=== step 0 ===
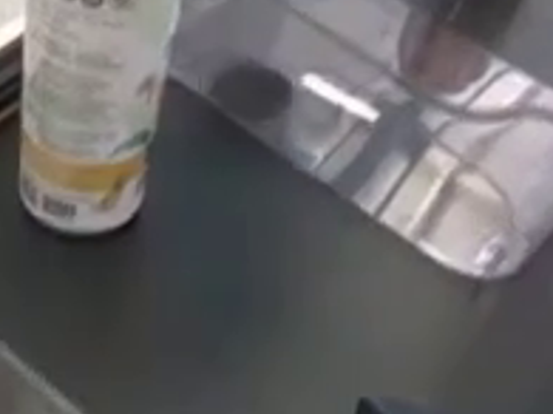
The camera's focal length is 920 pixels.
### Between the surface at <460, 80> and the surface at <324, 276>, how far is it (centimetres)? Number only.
16.4

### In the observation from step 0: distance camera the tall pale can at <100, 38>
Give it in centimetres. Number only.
32.2

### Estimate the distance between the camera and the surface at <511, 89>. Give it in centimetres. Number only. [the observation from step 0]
53.4

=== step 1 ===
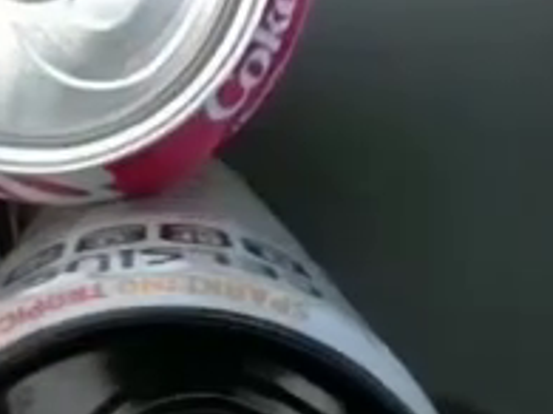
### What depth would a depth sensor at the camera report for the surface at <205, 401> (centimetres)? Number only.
7.9

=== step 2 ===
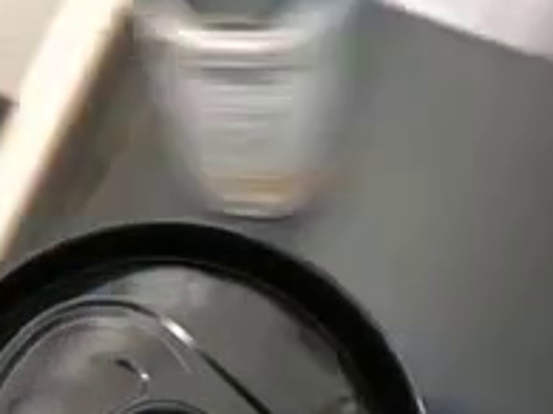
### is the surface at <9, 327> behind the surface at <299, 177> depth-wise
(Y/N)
N

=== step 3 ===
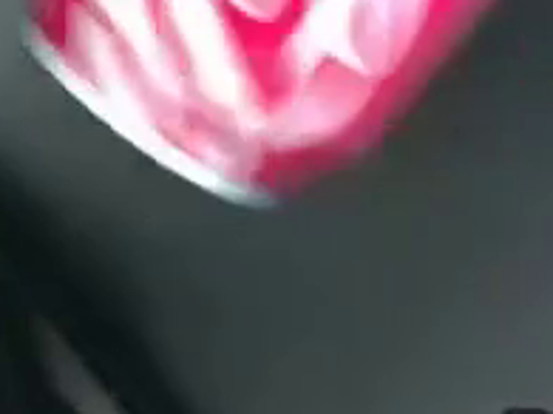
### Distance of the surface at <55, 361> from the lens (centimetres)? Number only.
21.1

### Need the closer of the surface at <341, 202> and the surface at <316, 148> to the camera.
surface at <316, 148>

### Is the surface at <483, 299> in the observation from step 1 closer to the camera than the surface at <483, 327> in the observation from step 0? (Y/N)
Y

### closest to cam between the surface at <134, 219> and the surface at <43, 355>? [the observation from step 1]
surface at <43, 355>

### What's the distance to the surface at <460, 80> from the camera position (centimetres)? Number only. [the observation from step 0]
53.1

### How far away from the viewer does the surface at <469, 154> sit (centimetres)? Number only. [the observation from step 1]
23.7

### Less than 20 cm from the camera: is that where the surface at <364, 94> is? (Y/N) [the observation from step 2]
N

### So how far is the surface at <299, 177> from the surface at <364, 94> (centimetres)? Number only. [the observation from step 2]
6.8

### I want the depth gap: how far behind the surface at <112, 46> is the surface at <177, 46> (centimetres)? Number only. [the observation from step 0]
15.7

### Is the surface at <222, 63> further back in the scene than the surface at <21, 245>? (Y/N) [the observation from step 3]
N

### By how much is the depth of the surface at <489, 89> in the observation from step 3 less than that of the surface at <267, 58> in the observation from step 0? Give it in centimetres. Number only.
29.9

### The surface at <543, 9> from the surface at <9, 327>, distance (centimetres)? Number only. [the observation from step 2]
37.3

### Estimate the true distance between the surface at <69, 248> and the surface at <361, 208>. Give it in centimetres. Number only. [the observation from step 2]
31.3

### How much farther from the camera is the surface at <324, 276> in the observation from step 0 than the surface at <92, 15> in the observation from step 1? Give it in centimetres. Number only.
32.4

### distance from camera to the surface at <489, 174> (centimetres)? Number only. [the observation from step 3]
21.3

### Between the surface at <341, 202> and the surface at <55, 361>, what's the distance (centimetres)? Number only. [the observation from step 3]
7.5

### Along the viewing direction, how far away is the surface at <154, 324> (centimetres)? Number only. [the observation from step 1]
7.9

